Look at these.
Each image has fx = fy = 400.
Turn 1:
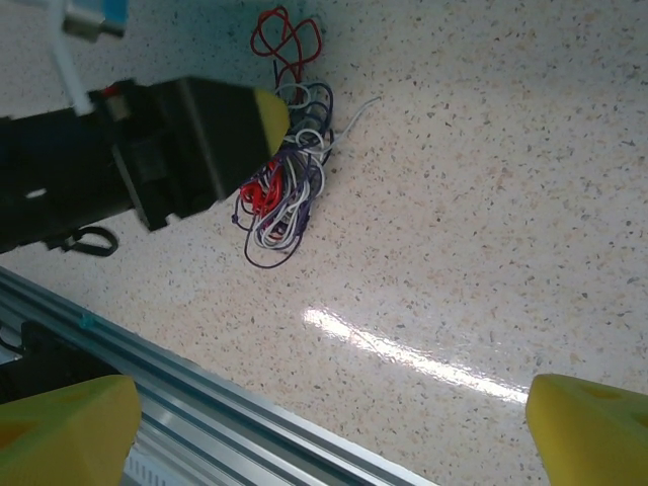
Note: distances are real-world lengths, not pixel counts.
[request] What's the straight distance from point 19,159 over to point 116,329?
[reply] 29.5 cm
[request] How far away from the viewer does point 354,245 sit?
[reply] 26.4 cm
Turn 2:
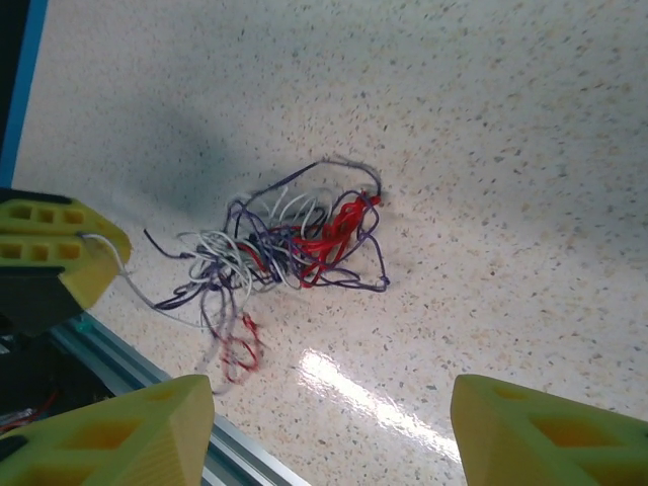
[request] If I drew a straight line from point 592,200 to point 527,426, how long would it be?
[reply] 16.2 cm
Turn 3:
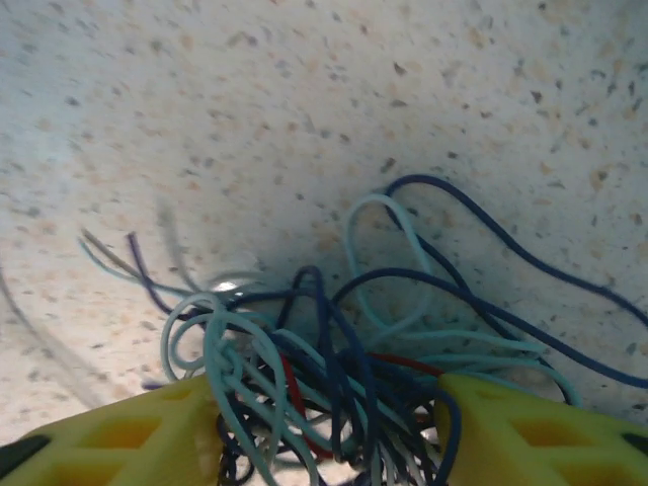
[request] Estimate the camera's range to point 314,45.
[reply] 9.3 cm
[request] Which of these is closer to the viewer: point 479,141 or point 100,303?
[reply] point 479,141
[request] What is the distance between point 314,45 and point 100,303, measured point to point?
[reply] 9.4 cm
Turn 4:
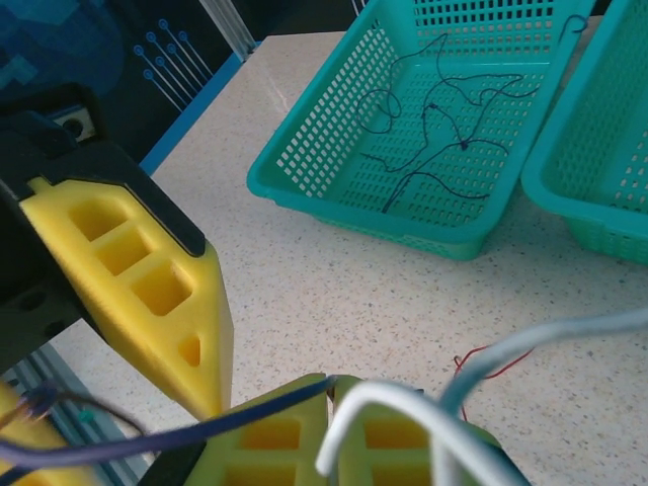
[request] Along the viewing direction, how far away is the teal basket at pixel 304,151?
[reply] 46.4 cm
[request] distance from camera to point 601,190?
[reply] 35.8 cm
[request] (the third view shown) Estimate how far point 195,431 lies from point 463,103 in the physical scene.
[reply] 9.1 cm
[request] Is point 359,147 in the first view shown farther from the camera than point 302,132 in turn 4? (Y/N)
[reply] N
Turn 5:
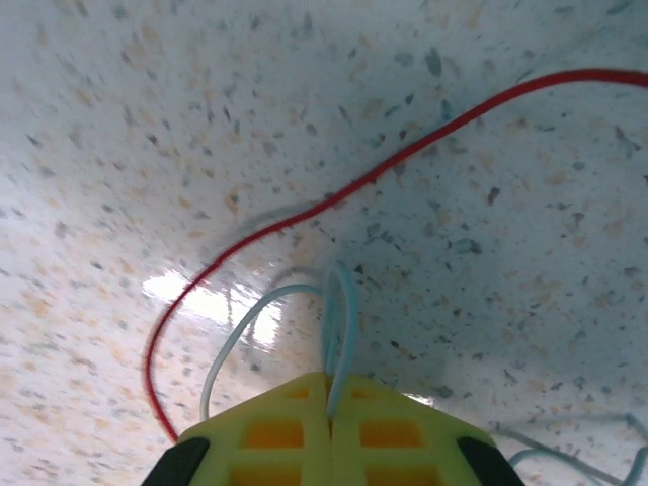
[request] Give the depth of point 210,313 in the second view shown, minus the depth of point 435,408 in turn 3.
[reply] 22.7 cm
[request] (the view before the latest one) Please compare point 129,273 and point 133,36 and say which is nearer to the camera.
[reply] point 129,273
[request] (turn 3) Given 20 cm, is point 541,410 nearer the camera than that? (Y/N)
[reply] Y
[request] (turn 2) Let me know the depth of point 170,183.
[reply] 35.8 cm
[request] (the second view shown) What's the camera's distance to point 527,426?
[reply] 6.6 cm
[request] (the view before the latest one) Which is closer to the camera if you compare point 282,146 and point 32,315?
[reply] point 32,315
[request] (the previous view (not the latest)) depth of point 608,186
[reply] 35.8 cm
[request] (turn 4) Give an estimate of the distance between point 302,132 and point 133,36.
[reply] 48.7 cm
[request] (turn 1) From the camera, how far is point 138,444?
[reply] 42.5 cm
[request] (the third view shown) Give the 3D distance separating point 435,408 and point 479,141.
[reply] 6.3 cm
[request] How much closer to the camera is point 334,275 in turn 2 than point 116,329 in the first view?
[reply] 15.8 cm
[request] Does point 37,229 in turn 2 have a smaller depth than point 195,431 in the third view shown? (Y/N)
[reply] N
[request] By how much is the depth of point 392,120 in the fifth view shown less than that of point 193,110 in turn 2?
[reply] 26.6 cm
